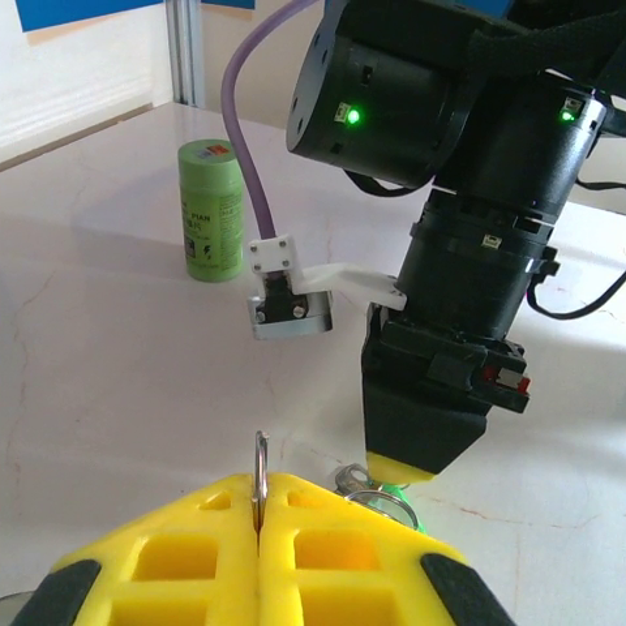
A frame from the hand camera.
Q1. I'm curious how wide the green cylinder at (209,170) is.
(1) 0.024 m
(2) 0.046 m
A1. 2

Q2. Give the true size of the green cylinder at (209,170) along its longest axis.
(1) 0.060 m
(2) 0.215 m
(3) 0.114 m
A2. 3

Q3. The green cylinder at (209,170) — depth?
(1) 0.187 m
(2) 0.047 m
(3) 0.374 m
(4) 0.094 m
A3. 3

